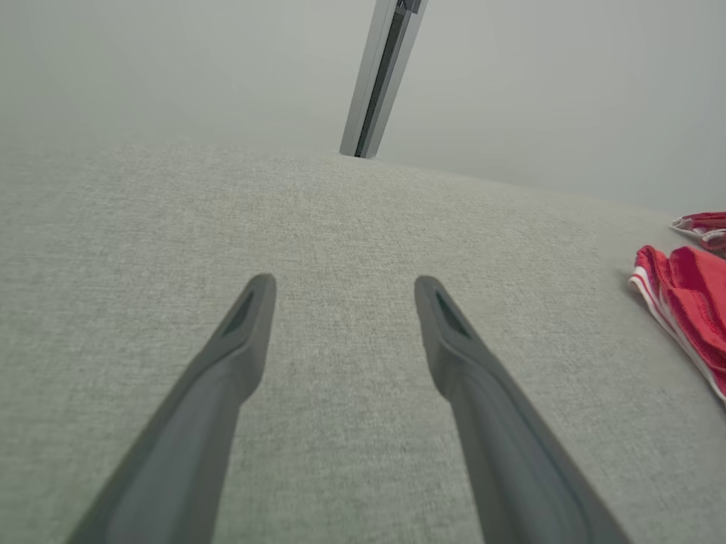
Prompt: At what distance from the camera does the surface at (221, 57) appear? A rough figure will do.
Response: 0.50 meters

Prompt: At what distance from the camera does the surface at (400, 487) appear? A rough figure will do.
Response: 0.12 meters

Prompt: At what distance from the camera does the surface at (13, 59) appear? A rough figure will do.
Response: 0.44 meters

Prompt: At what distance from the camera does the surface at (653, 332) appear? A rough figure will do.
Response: 0.23 meters

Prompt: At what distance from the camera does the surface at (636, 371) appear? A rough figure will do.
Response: 0.19 meters

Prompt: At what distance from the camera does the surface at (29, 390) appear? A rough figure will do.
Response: 0.11 meters

